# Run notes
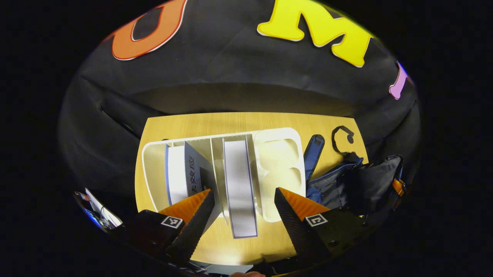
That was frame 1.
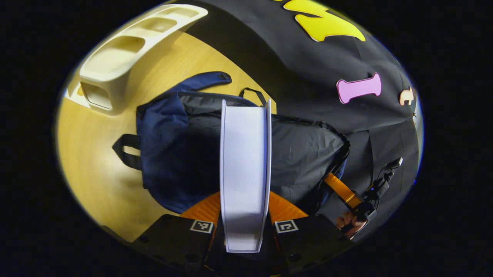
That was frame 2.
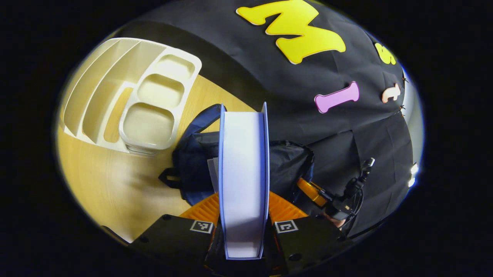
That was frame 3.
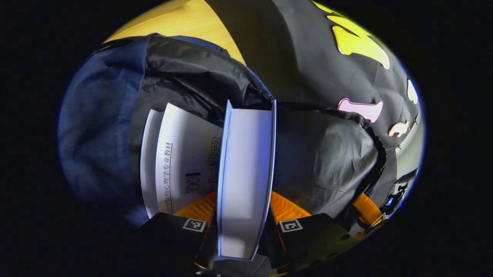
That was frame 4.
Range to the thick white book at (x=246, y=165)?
About 96 millimetres.
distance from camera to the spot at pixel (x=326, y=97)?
About 329 millimetres.
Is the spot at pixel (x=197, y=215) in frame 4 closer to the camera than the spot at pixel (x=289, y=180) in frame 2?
Yes.
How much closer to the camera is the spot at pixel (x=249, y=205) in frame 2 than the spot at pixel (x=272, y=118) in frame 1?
342 millimetres.
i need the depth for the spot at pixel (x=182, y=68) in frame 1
About 224 millimetres.
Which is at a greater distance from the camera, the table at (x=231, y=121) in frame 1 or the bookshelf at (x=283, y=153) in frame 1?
The table.
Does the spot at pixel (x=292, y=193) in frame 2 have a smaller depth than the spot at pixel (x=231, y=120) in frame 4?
No.
